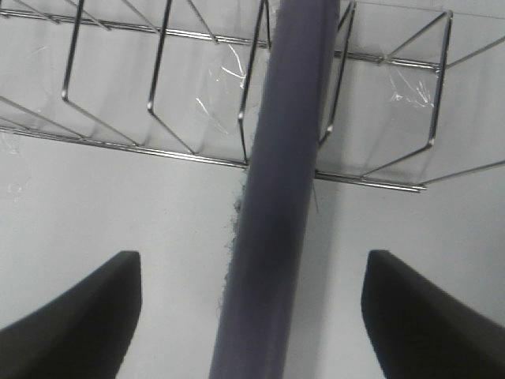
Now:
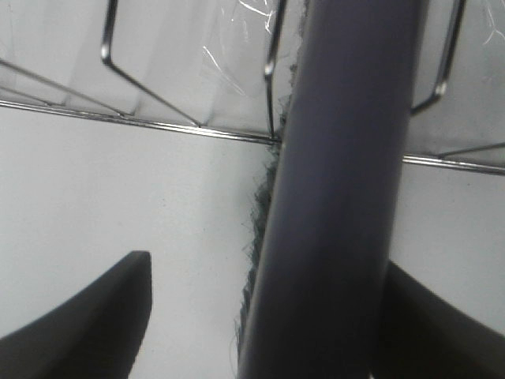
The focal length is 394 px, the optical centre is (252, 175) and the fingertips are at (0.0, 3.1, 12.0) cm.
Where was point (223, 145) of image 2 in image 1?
[210, 168]
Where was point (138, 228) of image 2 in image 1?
[145, 231]
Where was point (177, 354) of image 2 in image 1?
[174, 329]
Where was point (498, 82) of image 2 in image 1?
[397, 123]
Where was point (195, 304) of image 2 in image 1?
[188, 289]
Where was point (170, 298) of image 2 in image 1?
[168, 286]
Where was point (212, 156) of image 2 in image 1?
[202, 177]
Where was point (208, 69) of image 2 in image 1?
[200, 113]
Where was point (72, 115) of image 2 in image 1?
[98, 145]
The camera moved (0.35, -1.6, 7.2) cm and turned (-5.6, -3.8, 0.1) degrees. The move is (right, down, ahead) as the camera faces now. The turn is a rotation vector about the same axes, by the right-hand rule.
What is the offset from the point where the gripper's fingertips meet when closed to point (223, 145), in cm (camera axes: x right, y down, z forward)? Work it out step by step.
Same point in image 1: (210, 168)
Lens distortion: small
Corrected for the turn = (210, 168) rotated by (5.6, 3.8, -0.1) degrees = (236, 129)
Shift in y = 129 − 145 = -16 px
Pixels from centre = 129 − 175 = -46 px
Depth = (focal length × move down − pixels from centre × move ahead) / shift = (394 × (-1.6) − (-46) × 7.2) / (-16) = (-630.4 − (-331.2)) / (-16) = -299.2 / (-16) = 18.7 cm
Right of the camera = (x − centre x) × depth / focal length = (223 − 252) × 18.7 / 394 = -1.4 cm
Down from the camera = (y − centre y) × depth / focal length = (145 − 175) × 18.7 / 394 = -1.4 cm
Offset = (right, down, depth) − fingertips = (-1.4, -1.4, 18.7) − (0.0, 3.1, 12.0) = (-1.4, -4.5, 6.7) cm
Would closing now pinch that exact spot? no
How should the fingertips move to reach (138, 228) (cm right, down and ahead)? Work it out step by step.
Same point in image 1: (145, 231)
Lens distortion: small
Corrected for the turn = (145, 231) rotated by (5.6, 3.8, -0.1) degrees = (174, 192)
Shift in x = 174 − 138 = 36 px
Pixels from centre = 174 − 252 = -78 px
Depth = (focal length × move right − pixels from centre × move ahead) / shift = (394 × 0.35 − (-78) × 7.2) / 36 = (137.9 − (-561.6)) / 36 = 699.5 / 36 = 19.4 cm
Right of the camera = (x − centre x) × depth / focal length = (138 − 252) × 19.4 / 394 = -5.6 cm
Down from the camera = (y − centre y) × depth / focal length = (228 − 175) × 19.4 / 394 = 2.6 cm
Offset = (right, down, depth) − fingertips = (-5.6, 2.6, 19.4) − (0.0, 3.1, 12.0) = (-5.6, -0.5, 7.4) cm
Would closing now pinch that exact spot? no
